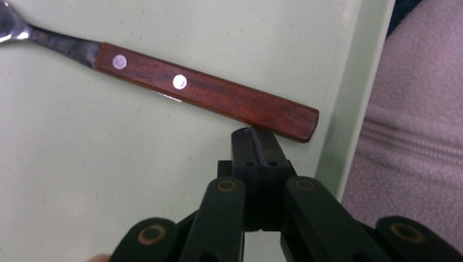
(1) How wide does the hand have to open to take the handle located at (252, 106), in m?
Solution: 0.015 metres.
(2) Give me the longest visible dimension of the handle located at (252, 106). Use m.
Solution: 0.109 metres.
(3) camera to the tray located at (111, 150) distance pls
Use m.
Solution: 0.122 metres.
